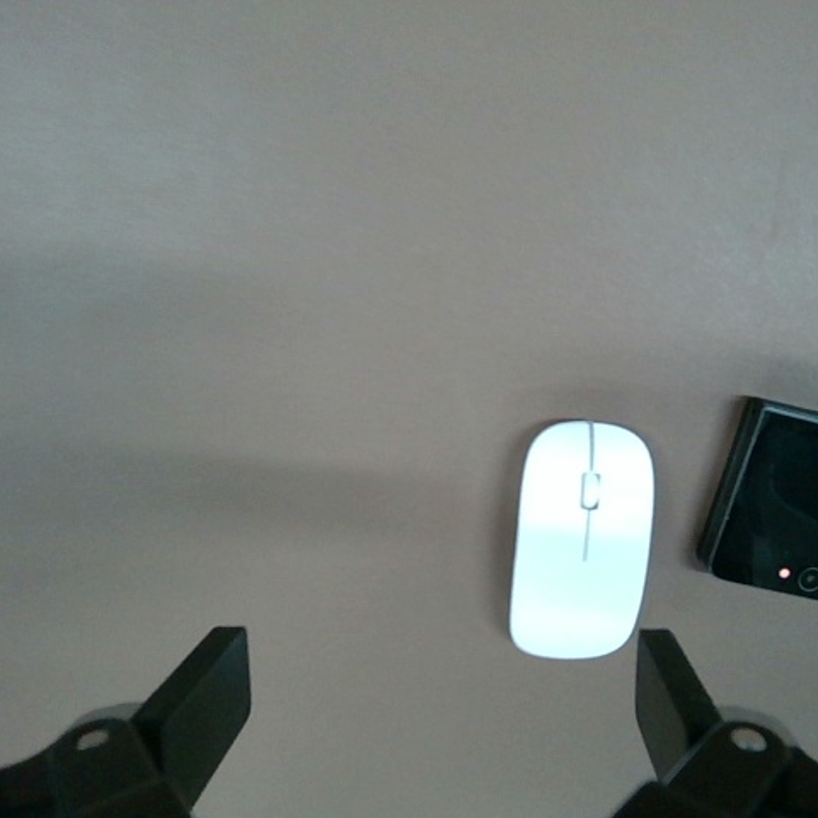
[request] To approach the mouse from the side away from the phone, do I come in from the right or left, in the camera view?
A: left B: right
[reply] A
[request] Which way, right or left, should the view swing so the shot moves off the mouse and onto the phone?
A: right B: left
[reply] A
